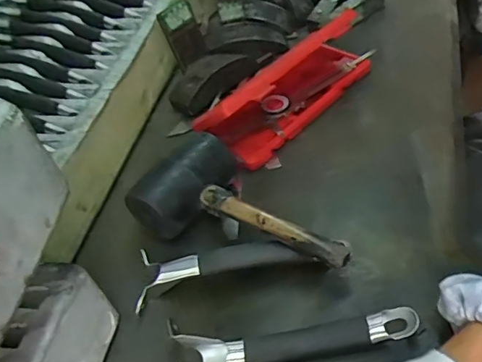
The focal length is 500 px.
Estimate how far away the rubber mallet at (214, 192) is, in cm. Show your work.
Edges: (189, 140), (342, 267)
True size ≈ 20.5 cm
Size in pixels = √((342 - 189)² + (267 - 140)²) = 199 px
Distance from the camera = focal length × true size / size in pixels = 500 × 20.5 / 199 = 51.5 cm
